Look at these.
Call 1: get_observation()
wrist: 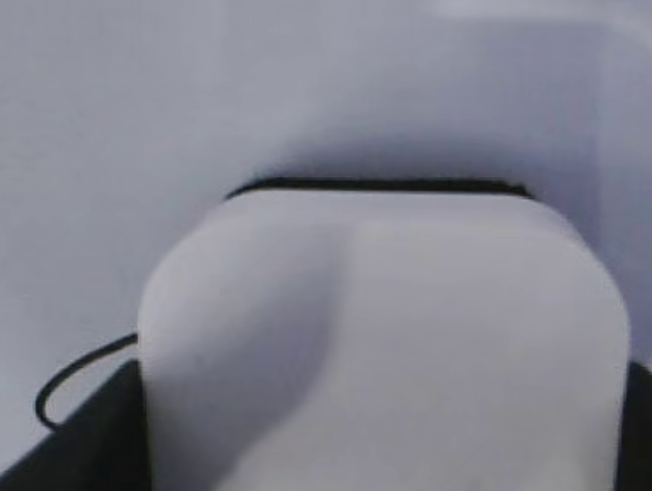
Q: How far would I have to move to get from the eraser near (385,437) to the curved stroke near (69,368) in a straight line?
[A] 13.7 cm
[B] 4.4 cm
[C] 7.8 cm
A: C
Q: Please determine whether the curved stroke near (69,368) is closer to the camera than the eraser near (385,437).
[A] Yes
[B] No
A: B
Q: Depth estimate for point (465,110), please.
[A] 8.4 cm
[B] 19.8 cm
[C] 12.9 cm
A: C
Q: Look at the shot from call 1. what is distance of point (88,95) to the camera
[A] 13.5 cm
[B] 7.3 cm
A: A
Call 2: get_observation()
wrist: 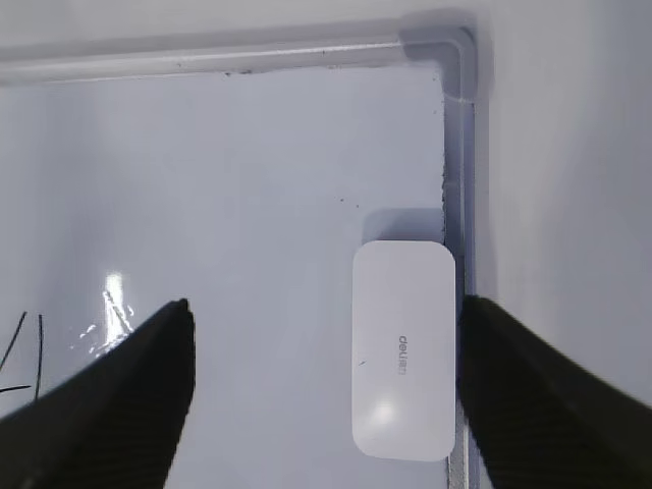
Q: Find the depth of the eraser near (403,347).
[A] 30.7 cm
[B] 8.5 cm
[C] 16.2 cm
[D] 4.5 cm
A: A
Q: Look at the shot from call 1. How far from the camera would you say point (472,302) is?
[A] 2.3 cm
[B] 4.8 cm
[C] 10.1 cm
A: C
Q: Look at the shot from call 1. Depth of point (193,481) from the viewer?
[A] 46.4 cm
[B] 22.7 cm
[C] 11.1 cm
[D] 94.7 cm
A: C
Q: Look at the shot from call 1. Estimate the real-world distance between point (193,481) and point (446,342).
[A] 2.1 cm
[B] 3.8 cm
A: B
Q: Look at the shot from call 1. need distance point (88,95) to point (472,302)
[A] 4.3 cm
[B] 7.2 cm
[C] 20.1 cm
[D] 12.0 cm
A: B
